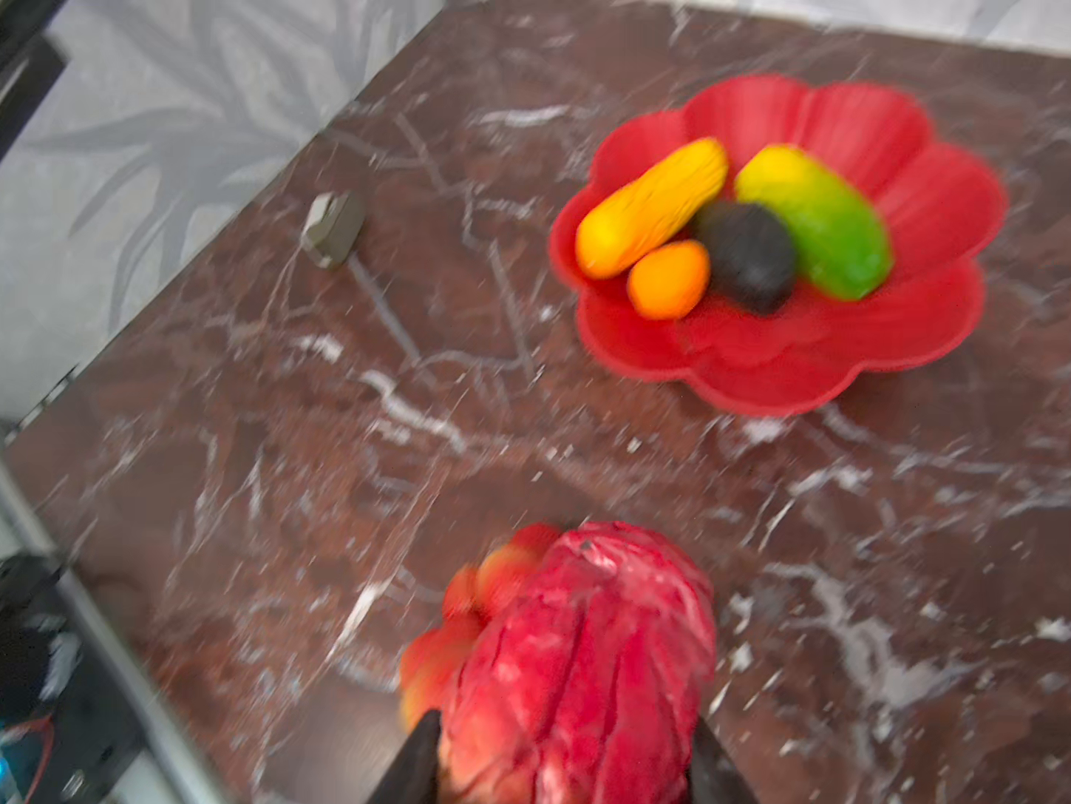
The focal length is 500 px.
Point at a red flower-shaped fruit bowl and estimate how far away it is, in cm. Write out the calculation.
Location: (776, 365)
Edge pixels: (578, 321), (979, 160)
Size in pixels = sqrt((979 - 578)^2 + (321 - 160)^2) = 432 px
True size ≈ 24.8 cm
Depth = focal length * true size / size in pixels = 500 * 24.8 / 432 = 28.7 cm
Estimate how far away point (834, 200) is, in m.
0.31
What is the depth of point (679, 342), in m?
0.34
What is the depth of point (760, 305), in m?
0.31
